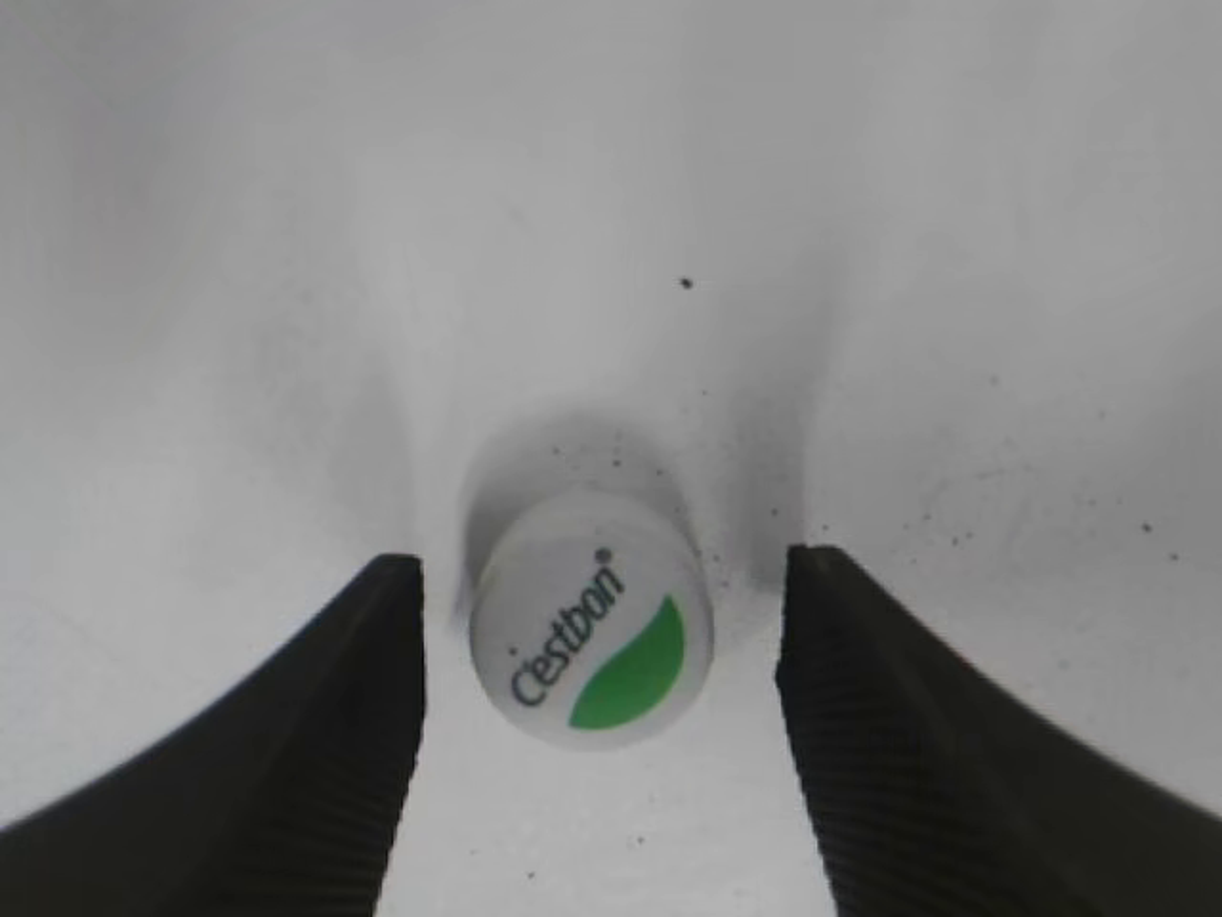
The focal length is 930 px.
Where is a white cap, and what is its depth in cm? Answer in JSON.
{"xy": [594, 640], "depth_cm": 11.2}
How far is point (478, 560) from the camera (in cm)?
12.1
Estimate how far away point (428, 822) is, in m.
0.131
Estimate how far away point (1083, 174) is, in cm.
10.6
